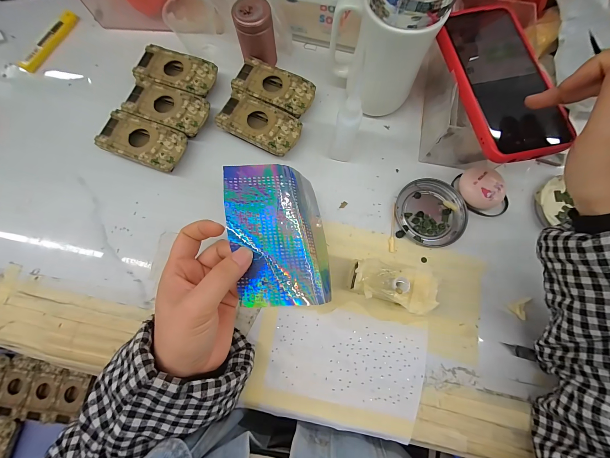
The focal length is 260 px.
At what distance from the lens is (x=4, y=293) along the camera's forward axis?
0.281 meters

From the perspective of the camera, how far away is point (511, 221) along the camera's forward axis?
299 millimetres

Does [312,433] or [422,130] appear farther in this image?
[422,130]

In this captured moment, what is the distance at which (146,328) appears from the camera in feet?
0.651

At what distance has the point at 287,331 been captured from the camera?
0.890ft

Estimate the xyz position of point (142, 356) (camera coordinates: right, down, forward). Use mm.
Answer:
(-112, 88, 179)

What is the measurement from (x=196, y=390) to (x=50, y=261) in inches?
9.57

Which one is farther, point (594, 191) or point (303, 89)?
point (303, 89)

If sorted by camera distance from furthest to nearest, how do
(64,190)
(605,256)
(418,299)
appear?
(64,190)
(418,299)
(605,256)

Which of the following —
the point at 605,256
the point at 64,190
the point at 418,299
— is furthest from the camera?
the point at 64,190

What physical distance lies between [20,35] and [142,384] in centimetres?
52.2

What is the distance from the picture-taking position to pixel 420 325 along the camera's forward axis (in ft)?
0.894

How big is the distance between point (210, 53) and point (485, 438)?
1.759ft

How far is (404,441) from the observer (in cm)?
24.9

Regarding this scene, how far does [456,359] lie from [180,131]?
39.0 cm

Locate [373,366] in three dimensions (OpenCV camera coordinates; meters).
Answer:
(0.069, 0.139, 0.263)

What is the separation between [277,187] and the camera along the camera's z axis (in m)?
0.230

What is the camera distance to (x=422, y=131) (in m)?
0.328

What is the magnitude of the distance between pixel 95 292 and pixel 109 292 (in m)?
0.017

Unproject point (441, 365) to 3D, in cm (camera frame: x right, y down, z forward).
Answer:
(13.9, 13.8, 26.4)

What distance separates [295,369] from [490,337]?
0.665 ft

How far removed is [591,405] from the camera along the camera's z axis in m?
0.196

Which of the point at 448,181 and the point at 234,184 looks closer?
the point at 234,184
